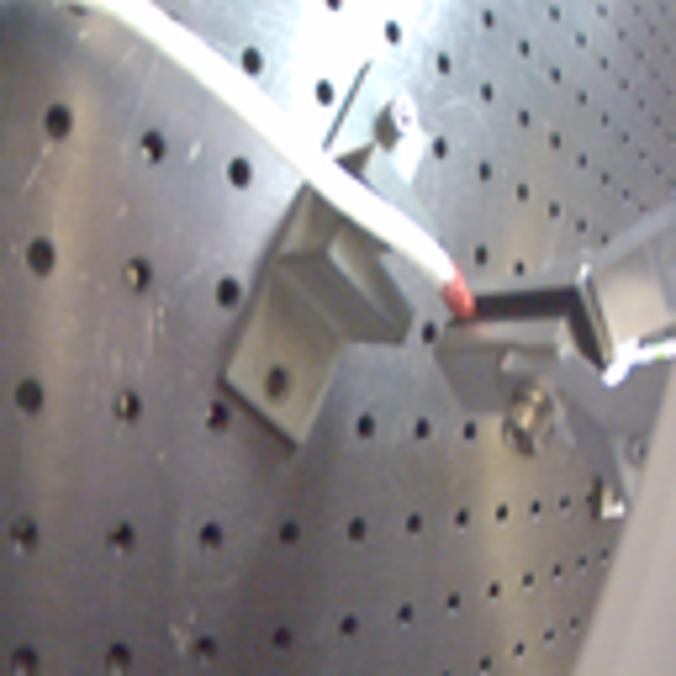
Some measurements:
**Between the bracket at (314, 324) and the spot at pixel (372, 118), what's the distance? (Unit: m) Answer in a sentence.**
Measured in 3D, the distance from the bracket at (314, 324) to the spot at pixel (372, 118) is 0.052 meters.

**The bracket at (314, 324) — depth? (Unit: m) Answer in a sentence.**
From where the picture was taken, the bracket at (314, 324) is about 0.155 meters away.

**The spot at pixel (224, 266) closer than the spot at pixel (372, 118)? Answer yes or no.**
yes

